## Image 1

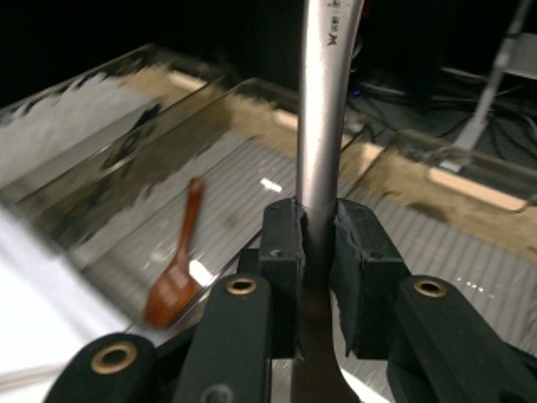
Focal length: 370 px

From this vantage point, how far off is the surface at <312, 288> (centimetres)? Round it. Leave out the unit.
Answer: 10
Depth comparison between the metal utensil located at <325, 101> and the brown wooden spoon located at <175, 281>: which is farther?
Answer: brown wooden spoon
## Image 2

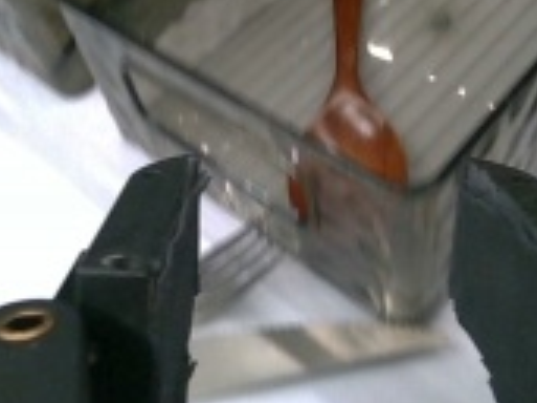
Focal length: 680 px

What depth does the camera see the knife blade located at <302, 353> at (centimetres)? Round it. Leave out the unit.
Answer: 21
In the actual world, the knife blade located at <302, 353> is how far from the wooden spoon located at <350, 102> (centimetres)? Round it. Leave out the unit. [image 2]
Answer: 9
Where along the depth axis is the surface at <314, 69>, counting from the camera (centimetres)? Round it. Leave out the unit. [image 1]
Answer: 9
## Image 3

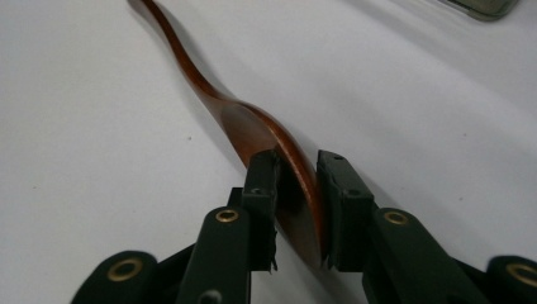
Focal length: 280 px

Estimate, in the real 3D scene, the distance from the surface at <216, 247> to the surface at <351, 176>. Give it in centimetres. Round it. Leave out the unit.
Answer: 4
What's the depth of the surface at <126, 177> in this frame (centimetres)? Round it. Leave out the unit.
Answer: 12
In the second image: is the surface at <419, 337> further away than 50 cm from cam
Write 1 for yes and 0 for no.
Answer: 0
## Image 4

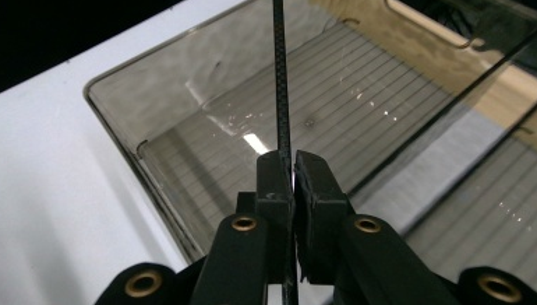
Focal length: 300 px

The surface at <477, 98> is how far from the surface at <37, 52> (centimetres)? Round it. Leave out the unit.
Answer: 43
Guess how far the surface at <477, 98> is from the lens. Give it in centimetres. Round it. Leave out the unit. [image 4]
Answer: 25
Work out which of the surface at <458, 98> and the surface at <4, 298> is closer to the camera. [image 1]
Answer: surface at <4, 298>
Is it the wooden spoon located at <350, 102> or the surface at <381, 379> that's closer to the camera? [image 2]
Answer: surface at <381, 379>
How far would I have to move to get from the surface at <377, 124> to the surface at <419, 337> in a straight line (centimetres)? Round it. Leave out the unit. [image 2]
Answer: 8
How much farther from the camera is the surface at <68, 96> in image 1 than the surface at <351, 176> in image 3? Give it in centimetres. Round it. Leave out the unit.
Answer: 36
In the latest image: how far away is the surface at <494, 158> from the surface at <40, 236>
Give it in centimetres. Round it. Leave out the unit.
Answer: 34
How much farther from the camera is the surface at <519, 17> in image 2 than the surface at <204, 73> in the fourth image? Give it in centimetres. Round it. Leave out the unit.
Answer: 5
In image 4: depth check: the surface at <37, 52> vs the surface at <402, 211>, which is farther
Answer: surface at <37, 52>
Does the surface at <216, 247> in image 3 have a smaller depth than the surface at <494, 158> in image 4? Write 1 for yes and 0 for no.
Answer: 1
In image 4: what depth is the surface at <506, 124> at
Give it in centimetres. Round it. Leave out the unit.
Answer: 24
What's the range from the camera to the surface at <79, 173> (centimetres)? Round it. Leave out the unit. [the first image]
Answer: 32
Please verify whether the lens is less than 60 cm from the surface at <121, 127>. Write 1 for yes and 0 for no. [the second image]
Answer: 1
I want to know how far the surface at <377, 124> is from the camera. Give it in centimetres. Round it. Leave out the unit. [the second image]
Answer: 24
